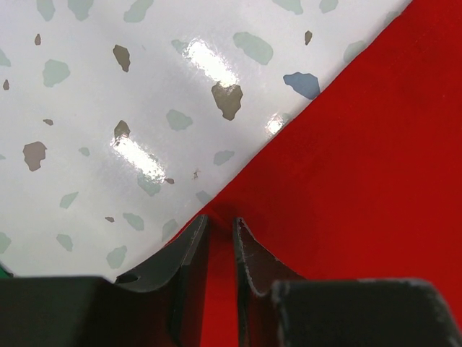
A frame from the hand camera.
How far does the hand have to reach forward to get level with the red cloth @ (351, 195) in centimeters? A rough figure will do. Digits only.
1
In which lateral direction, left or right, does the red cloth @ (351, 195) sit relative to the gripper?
right
